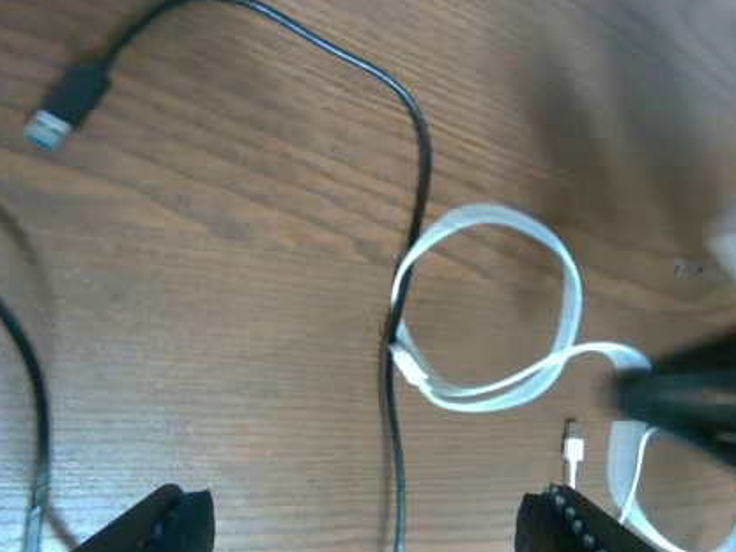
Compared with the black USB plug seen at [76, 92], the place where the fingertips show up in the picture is lower.
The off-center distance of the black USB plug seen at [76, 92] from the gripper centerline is 12.2 centimeters left.
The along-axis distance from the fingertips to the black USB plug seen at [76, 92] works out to 18.8 centimeters.
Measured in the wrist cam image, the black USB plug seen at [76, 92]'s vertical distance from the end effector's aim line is 5.1 centimeters up.
